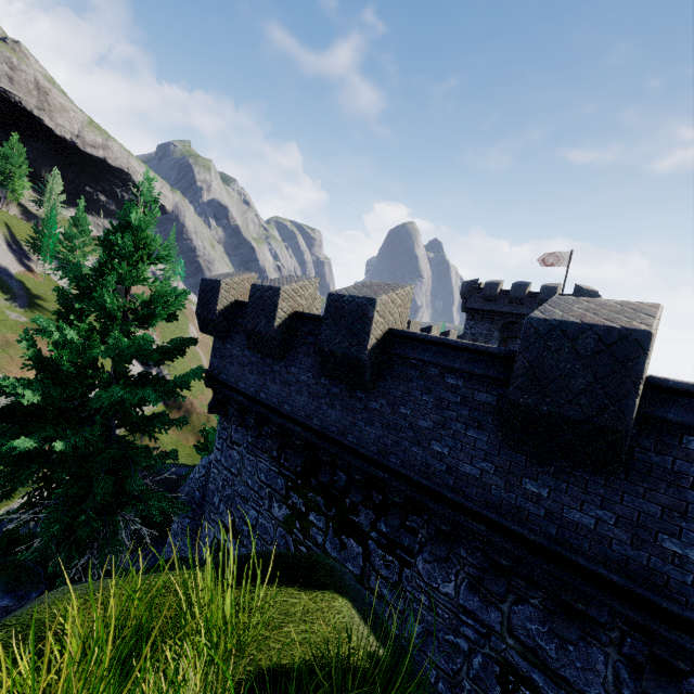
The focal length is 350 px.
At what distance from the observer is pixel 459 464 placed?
18.9 ft

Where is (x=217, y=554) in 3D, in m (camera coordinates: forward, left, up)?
(11.31, 4.22, -6.77)

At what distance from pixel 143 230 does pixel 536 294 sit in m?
31.9

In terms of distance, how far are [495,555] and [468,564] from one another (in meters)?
0.83

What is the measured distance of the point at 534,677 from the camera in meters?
5.26

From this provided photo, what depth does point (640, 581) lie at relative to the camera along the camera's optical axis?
4.19 m

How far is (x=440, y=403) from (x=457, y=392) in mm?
371

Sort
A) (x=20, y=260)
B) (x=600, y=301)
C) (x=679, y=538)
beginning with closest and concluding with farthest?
(x=679, y=538), (x=600, y=301), (x=20, y=260)

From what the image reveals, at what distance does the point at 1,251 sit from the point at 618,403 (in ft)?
235

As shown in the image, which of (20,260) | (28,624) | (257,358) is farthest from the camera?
(20,260)

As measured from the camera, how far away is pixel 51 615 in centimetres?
276

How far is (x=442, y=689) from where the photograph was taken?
20.2 ft

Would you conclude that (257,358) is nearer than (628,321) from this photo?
No

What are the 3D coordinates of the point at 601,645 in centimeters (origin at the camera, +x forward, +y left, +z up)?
(477, -350, -411)

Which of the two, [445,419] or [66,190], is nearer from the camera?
[445,419]

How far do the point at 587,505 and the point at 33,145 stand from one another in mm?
91822

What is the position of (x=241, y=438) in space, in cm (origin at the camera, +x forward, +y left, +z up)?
(1091, 333, -288)

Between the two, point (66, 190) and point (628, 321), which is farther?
point (66, 190)

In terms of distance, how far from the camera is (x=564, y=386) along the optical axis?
4.41m

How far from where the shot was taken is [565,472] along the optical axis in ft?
15.7

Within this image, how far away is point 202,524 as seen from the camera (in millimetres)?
12258

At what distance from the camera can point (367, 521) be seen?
7508 millimetres

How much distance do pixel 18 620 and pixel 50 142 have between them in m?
88.1
